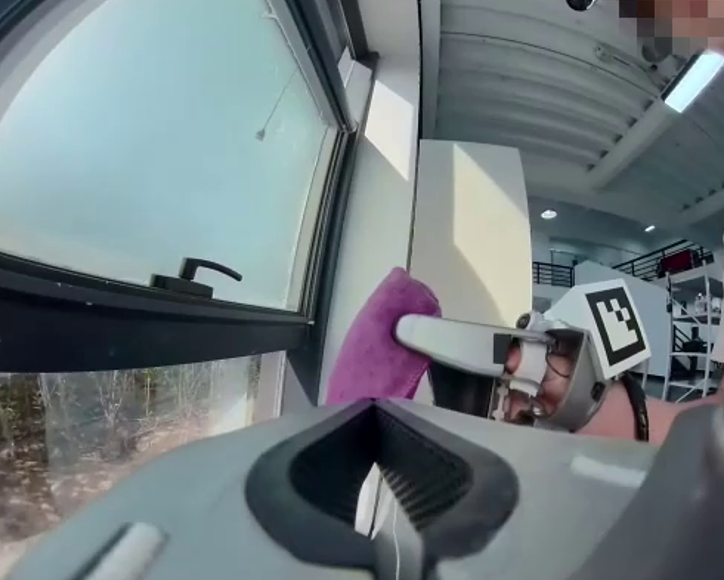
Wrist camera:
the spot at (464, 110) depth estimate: 149 cm
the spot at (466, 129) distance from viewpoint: 170 cm
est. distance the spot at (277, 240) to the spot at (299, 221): 14 cm
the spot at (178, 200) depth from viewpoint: 29 cm
